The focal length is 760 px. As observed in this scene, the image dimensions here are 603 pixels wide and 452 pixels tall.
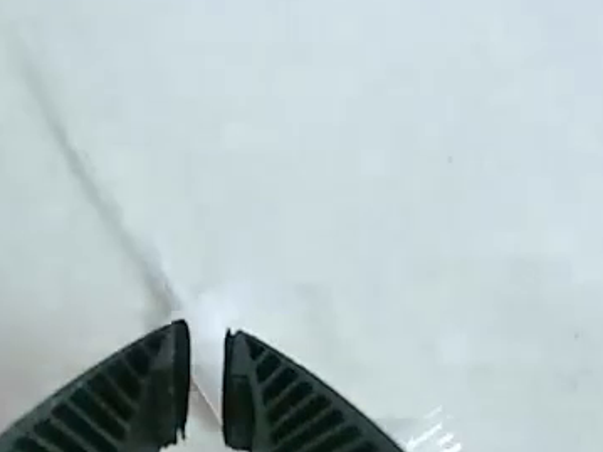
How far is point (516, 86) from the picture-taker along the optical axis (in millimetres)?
243

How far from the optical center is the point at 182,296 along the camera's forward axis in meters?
0.23

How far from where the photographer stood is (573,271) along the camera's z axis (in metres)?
0.23

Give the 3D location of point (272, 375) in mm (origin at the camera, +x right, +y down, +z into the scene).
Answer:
(-5, 24, 122)

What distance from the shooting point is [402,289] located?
0.23 m

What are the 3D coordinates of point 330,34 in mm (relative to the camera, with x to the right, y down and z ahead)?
(9, -61, 248)

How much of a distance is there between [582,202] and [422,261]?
0.160 ft

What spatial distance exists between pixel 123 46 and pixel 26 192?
2.27 inches

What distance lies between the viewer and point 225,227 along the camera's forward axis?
0.24 metres

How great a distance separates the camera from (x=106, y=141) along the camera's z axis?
0.24 metres

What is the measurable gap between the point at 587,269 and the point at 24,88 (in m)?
0.18

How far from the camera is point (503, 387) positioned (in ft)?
0.75

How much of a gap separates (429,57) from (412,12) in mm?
16

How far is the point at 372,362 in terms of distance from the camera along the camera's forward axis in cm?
22.9

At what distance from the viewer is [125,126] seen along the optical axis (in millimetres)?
242

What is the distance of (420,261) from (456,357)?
0.098 feet

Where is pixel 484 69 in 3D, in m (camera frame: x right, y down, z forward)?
(0.056, -0.048, 0.244)

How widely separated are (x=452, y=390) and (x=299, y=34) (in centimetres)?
12.0
